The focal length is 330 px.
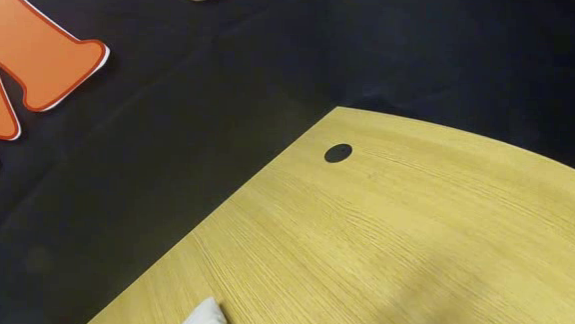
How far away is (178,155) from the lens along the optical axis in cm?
53.1

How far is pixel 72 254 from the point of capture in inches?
17.95

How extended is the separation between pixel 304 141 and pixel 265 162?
3.86 inches

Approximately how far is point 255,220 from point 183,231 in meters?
0.17

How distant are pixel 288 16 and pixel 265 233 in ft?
1.51

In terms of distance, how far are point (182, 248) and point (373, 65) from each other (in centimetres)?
62.5

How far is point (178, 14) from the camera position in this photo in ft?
1.48

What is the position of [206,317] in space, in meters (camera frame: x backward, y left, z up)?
(-0.339, 0.095, -0.216)

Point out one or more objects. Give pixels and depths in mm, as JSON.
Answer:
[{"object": "table", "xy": [413, 274], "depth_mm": 310}, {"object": "black cloth wall", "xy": [124, 126], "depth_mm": 458}]

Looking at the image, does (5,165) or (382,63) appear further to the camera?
(382,63)

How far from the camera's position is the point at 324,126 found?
67.8 centimetres

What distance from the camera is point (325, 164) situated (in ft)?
1.84

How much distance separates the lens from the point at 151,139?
0.49 metres

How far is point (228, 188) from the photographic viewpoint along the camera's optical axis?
61.4 centimetres

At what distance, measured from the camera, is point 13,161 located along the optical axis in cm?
35.7

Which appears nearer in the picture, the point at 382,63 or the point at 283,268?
the point at 283,268

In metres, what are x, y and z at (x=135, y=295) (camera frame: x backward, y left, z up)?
(-0.510, 0.290, -0.286)
